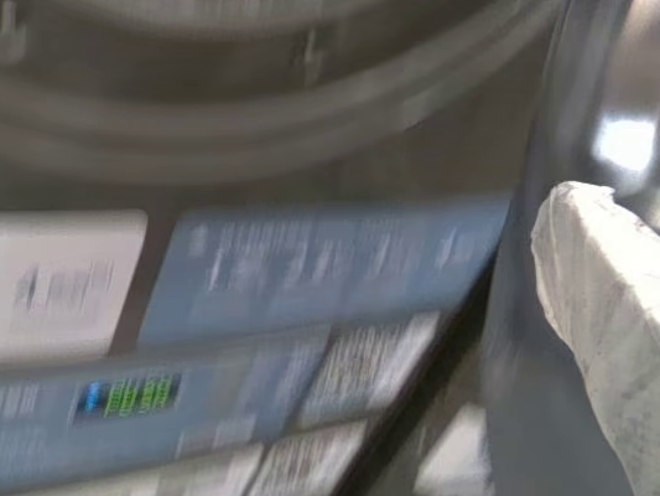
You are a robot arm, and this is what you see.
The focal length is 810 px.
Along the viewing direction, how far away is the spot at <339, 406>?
Roughly 69.0 centimeters from the viewpoint.
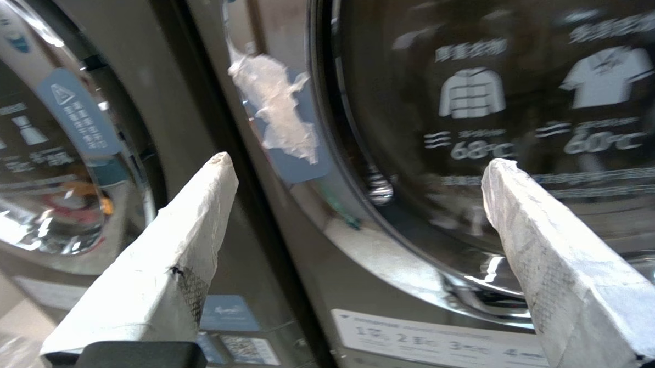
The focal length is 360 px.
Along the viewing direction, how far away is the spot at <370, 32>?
Roughly 24.2 centimeters from the viewpoint.
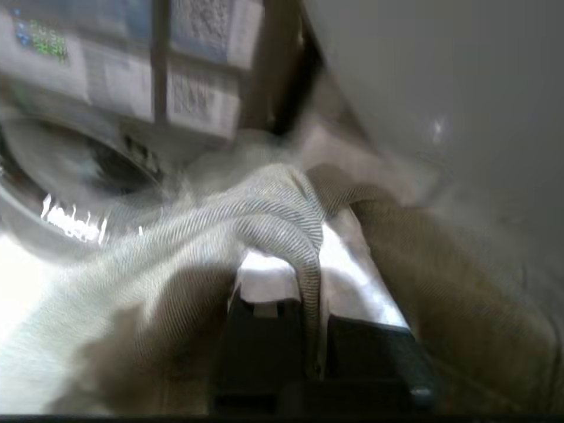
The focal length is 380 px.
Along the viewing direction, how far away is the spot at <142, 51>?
Roughly 47.9 centimeters from the viewpoint.
